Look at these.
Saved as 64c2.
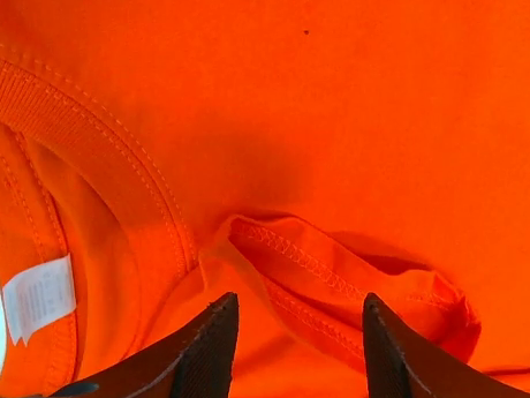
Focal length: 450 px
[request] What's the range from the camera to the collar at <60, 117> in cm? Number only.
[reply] 14.7
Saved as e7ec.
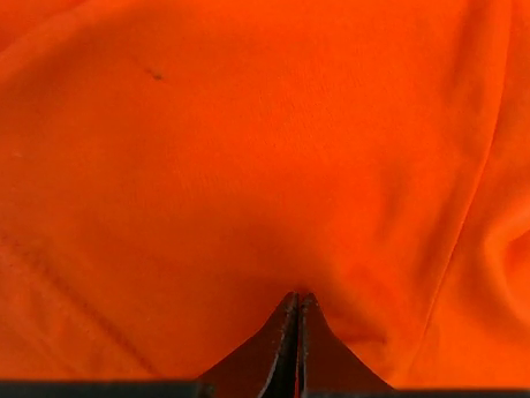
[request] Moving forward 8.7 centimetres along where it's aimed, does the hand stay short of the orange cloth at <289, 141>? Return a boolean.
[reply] False
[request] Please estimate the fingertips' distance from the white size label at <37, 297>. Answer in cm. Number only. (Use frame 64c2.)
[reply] 9.9
